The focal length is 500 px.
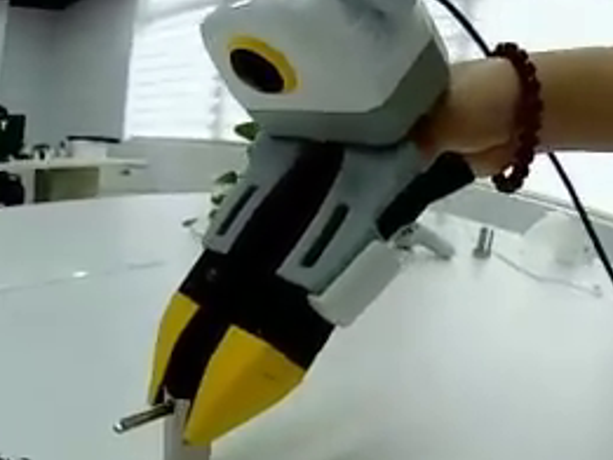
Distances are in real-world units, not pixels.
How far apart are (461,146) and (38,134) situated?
584.9cm

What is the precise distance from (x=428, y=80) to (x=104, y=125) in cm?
485.0

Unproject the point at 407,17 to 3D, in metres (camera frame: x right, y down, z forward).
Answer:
(0.037, -0.076, 0.162)

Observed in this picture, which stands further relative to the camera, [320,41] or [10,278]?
[10,278]

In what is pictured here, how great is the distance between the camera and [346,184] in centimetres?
18.2

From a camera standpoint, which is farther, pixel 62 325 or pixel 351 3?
pixel 62 325

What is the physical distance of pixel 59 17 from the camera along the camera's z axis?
16.570 ft

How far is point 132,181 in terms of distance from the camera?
3.363 m

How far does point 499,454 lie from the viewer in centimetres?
27.3

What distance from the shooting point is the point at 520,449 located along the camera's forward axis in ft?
0.925

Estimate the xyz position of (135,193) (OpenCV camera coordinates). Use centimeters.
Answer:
(-120.4, -29.4, 340.0)

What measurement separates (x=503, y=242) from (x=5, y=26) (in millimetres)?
5531

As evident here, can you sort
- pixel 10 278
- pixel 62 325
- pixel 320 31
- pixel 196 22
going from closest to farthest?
pixel 320 31 → pixel 62 325 → pixel 10 278 → pixel 196 22

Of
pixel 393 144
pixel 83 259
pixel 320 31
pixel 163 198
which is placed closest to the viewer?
pixel 320 31

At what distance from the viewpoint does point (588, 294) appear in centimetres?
89.1

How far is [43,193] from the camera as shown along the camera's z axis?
3.662 meters

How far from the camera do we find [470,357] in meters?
0.435

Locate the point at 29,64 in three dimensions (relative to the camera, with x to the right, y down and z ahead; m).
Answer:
(-2.999, -2.076, 4.816)

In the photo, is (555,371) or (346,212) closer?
(346,212)

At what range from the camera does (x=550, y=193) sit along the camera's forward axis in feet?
7.258

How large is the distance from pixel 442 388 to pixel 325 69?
0.281 m

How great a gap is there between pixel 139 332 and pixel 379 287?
0.881ft

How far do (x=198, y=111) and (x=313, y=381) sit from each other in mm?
3655
